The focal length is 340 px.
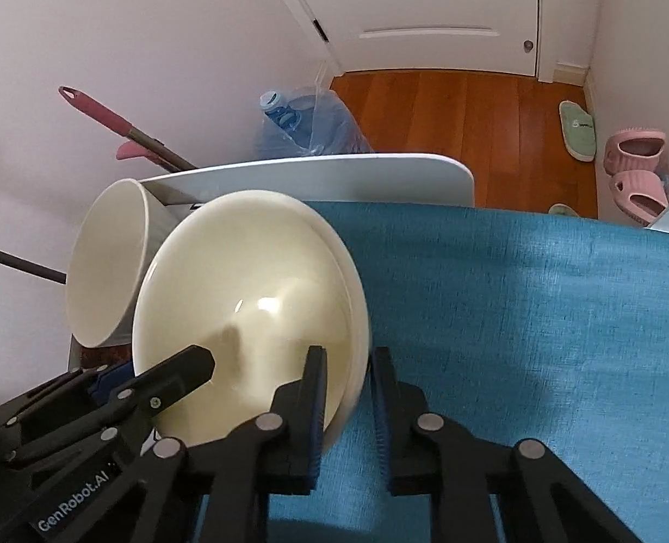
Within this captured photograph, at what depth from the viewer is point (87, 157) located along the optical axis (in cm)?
51.4

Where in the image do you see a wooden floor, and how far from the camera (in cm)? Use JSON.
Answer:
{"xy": [454, 110], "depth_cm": 102.5}

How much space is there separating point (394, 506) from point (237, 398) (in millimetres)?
94

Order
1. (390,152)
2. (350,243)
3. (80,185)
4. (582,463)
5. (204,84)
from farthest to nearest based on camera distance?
(390,152)
(204,84)
(80,185)
(350,243)
(582,463)

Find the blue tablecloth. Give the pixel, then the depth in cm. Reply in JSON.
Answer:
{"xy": [563, 316], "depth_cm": 12.5}

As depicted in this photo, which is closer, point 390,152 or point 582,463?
point 582,463

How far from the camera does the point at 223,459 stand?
63 mm

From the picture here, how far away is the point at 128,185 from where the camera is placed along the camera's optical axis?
0.200 m

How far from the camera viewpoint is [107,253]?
0.219m

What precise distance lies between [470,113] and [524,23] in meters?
0.405

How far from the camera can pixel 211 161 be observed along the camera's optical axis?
32.94 inches

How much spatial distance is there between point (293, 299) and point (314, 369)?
0.066 m

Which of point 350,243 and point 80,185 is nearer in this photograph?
point 350,243

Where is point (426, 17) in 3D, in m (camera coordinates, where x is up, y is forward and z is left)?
(0.878, 0.884, -0.311)

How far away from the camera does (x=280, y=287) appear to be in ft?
0.545

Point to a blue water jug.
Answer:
[307, 126]

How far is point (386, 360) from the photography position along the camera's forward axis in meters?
0.106

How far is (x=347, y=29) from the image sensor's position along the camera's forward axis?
3.407ft

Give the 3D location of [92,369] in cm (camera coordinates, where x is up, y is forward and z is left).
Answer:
(-5.0, 13.3, 12.4)

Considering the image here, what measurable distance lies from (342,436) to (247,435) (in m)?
0.097
